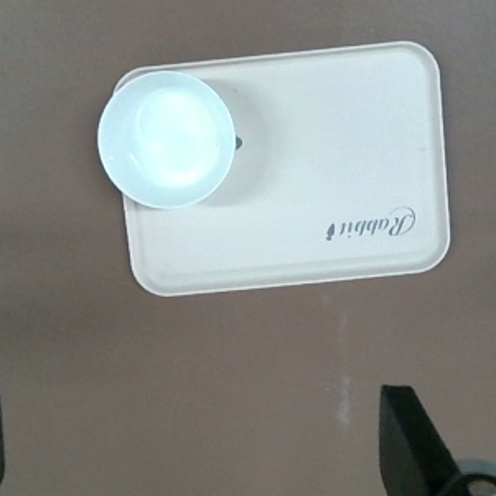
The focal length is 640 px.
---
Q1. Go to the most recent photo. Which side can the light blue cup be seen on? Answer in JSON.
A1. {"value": "left"}

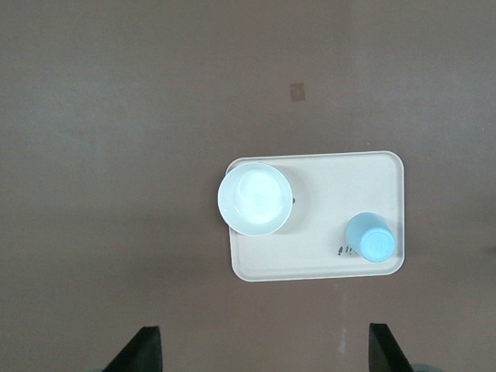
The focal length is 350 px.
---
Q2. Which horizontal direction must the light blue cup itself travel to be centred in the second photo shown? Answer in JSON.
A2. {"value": "left"}

